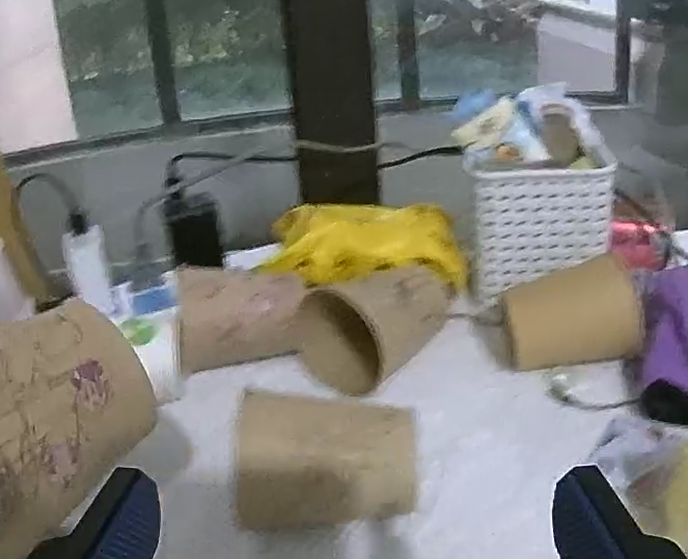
Query: How far off is the spot at (240, 115) from whoever took this picture? No need to be exact.
Result: 58cm
Query: Measure the straight-line distance from the white basket at (543, 221) to the spot at (182, 373). No need to be exact.
Result: 25cm
Query: If I'm looking through this camera, how far away is the spot at (430, 27)? No need to be exact.
Result: 53cm
